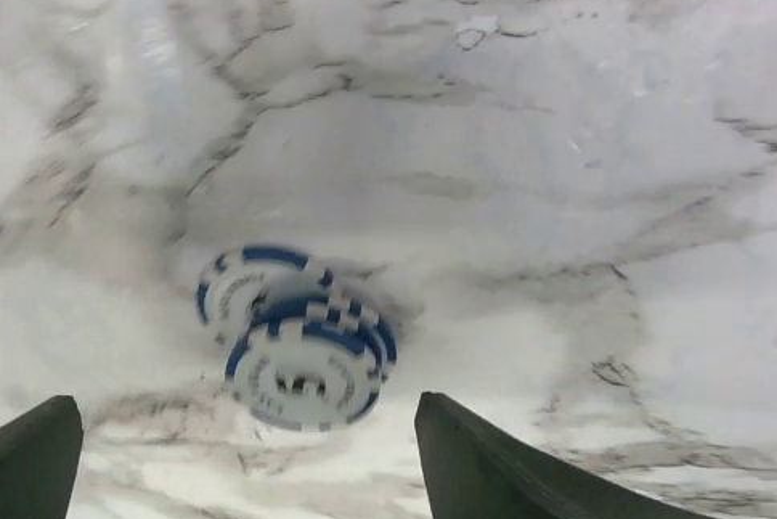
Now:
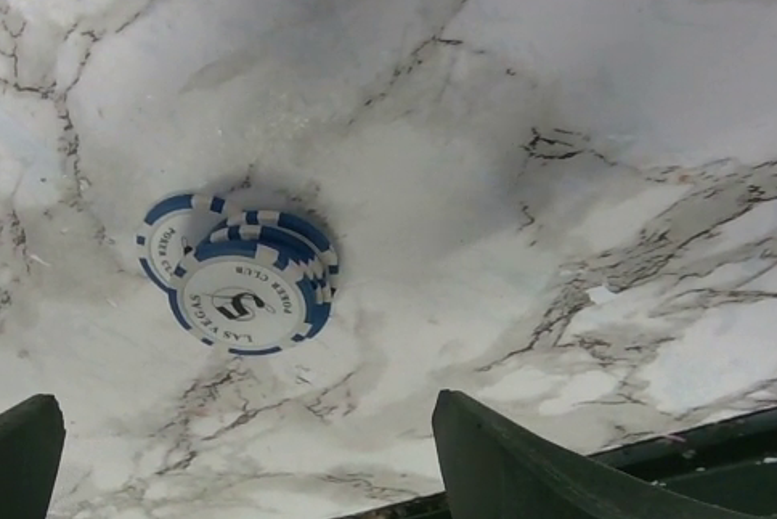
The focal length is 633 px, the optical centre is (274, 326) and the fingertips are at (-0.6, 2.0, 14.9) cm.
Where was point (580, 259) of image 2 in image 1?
[556, 447]
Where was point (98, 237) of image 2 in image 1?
[169, 238]
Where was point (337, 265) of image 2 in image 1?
[388, 376]
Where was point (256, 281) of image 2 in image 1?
[335, 376]
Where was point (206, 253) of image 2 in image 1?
[312, 330]
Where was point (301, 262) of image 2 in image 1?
[379, 373]
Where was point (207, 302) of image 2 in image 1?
[272, 370]
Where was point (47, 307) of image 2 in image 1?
[39, 264]
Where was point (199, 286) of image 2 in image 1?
[280, 355]
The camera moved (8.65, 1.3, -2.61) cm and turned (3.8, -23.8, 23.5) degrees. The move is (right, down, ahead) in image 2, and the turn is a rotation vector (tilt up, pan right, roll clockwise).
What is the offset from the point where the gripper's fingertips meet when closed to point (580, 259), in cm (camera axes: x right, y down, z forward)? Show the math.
In image 1: (556, 447)
Lens distortion: small
Without the rotation = (556, 447) rotated by (-3.8, 23.8, -23.5) degrees = (1022, 305)
Shift in x = 1022 - 580 = 442 px
Pixels from centre = 1022 - 274 = 748 px
Depth = (focal length * move right - pixels from centre * move ahead) / shift = (633 * 8.65 - 748 * (-2.61)) / 442 = (5475.45 - (-1952.28)) / 442 = 7427.73 / 442 = 16.8 cm
Right of the camera = (x - centre x) * depth / focal length = (580 - 274) * 16.8 / 633 = 8.1 cm
Down from the camera = (y - centre y) * depth / focal length = (259 - 326) * 16.8 / 633 = -1.8 cm
From the fingertips = (right, down, depth) - fingertips = (8.1, -1.8, 16.8) - (-0.6, 2.0, 14.9) = (8.7, -3.8, 1.9) cm
Between the fingers? no
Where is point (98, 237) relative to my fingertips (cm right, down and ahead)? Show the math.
In image 1: (169, 238)
Lens distortion: small
Without the rotation = (169, 238) rotated by (-3.8, 23.8, -23.5) degrees = (410, 274)
Shift in x = 410 - 98 = 312 px
Pixels from centre = 410 - 274 = 136 px
Depth = (focal length * move right - pixels from centre * move ahead) / shift = (633 * 8.65 - 136 * (-2.61)) / 312 = (5475.45 - (-354.96)) / 312 = 5830.41 / 312 = 18.7 cm
Right of the camera = (x - centre x) * depth / focal length = (98 - 274) * 18.7 / 633 = -5.2 cm
Down from the camera = (y - centre y) * depth / focal length = (237 - 326) * 18.7 / 633 = -2.6 cm
From the fingertips = (right, down, depth) - fingertips = (-5.2, -2.6, 18.7) - (-0.6, 2.0, 14.9) = (-4.6, -4.6, 3.8) cm
Between the fingers? no
